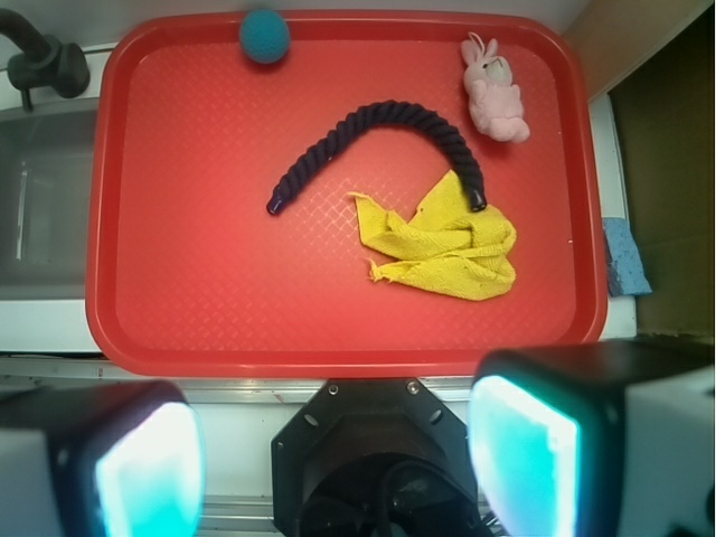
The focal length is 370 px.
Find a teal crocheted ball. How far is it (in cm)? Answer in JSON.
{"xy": [264, 35], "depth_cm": 28.6}
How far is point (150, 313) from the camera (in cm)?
29.4
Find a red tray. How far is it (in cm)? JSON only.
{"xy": [200, 292], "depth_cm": 29.6}
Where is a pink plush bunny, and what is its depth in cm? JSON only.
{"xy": [496, 96], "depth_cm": 28.2}
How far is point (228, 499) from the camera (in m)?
0.285
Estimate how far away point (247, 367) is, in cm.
28.1
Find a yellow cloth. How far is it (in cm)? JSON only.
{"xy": [449, 239], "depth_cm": 27.4}
